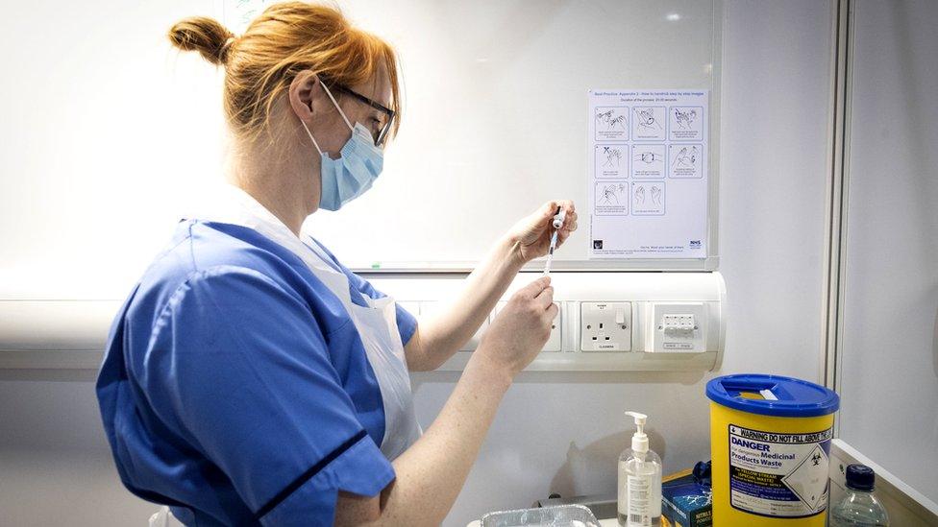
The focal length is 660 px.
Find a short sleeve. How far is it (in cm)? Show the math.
Pixel: (260, 396)
Endpoints: (180, 287), (333, 515)
Span in the image = √((333 - 180)² + (515 - 287)²) = 275 px
True span ≈ 27.1 cm
Distance from the camera = focal length × true span / span in the image = 660 × 27.1 / 275 = 65.0 cm
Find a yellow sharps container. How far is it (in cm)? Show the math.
Pixel: (770, 449)
Endpoints: (768, 376), (770, 526)
Span in the image = √((770 - 768)² + (526 - 376)²) = 150 px
True span ≈ 20.9 cm
Distance from the camera = focal length × true span / span in the image = 660 × 20.9 / 150 = 92.0 cm
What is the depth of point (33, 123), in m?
1.245
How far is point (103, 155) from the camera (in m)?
1.238
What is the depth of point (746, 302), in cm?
121.8
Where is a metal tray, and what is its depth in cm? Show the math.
Pixel: (542, 517)
Endpoints: (482, 518), (595, 516)
Span in the image = √((595 - 482)² + (518 - 516)²) = 113 px
True span ≈ 19.6 cm
Distance from the camera = focal length × true span / span in the image = 660 × 19.6 / 113 = 114.5 cm
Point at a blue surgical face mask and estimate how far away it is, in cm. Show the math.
Pixel: (348, 165)
Endpoints: (337, 209), (356, 123)
Span in the image = √((356 - 337)² + (209 - 123)²) = 88 px
True span ≈ 12.0 cm
Distance from the camera = focal length × true span / span in the image = 660 × 12.0 / 88 = 90.0 cm
